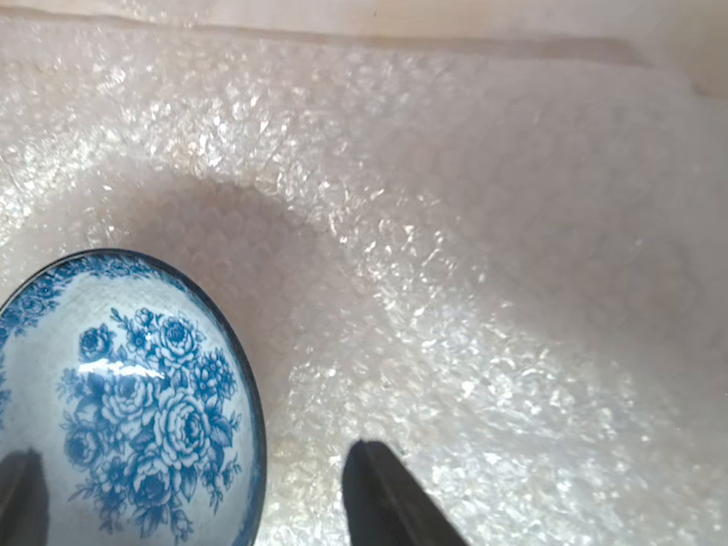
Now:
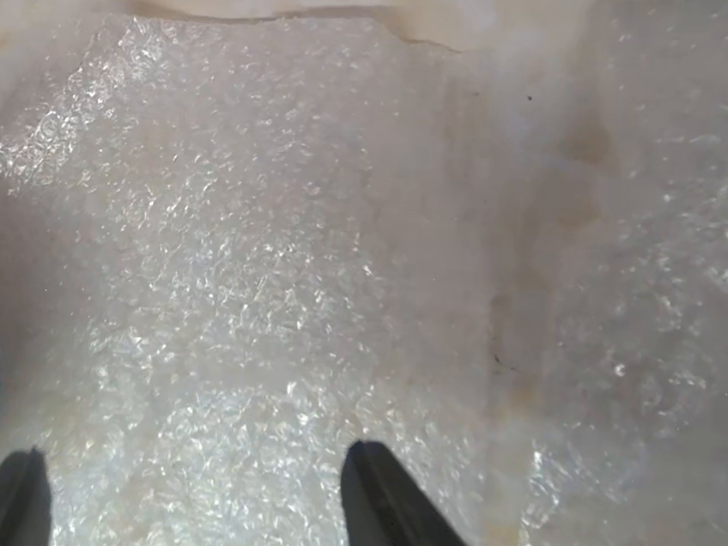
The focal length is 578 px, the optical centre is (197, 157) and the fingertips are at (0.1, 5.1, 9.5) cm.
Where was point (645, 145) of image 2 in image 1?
out of view
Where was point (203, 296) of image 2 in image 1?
[465, 353]
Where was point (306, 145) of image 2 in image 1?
[582, 205]
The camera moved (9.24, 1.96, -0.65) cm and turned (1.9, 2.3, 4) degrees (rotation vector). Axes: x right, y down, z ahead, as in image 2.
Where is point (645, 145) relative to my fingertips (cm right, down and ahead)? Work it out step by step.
Same point in image 1: out of view, so can't triangulate
Depth ≈ 18.6 cm
Right of the camera = (x - centre x) * depth / focal length = (645 - 197) * 18.6 / 578 = 14.4 cm
Down from the camera = (y - centre y) * depth / focal length = (145 - 157) * 18.6 / 578 = -0.4 cm
From the fingertips = (right, down, depth) - fingertips = (14.4, -0.4, 18.6) - (0.1, 5.1, 9.5) = (14.3, -5.5, 9.1) cm
Would closing now pinch that exact spot? no
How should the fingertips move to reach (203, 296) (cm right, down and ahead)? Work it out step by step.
Same point in image 1: (465, 353)
Lens distortion: small
Corrected for the turn = (465, 353) rotated by (-1.9, -2.3, -4) degrees = (454, 352)
Parallax in x = 454 - 203 = 251 px
Pixels from centre = 454 - 197 = 257 px
Depth = (focal length * move right - pixels from centre * move ahead) / parallax = (578 * 9.24 - 257 * (-0.65)) / 251 = (5340.72 - (-167.05)) / 251 = 5507.77 / 251 = 21.9 cm
Right of the camera ≈ 0.2 cm
Down from the camera ≈ 4.9 cm
From the fingertips = (right, down, depth) - fingertips = (0.2, 4.9, 21.9) - (0.1, 5.1, 9.5) = (0.1, -0.2, 12.4) cm
Would closing now pinch that exact spot? no
